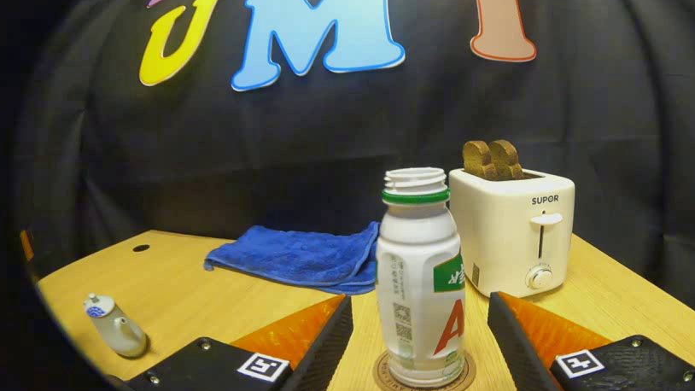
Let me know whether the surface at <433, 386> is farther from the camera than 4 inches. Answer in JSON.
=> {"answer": true}
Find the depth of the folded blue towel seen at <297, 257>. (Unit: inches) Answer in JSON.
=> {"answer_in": 17.7}
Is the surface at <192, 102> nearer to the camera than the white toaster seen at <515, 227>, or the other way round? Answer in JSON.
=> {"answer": "white toaster seen at <515, 227>"}
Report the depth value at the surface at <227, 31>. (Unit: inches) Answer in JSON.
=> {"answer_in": 18.9}
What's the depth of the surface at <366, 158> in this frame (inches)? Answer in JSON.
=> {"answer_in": 19.4}
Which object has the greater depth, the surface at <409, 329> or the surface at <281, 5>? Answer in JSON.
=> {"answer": "surface at <281, 5>"}
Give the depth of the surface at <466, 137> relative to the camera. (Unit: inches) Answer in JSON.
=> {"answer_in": 17.6}
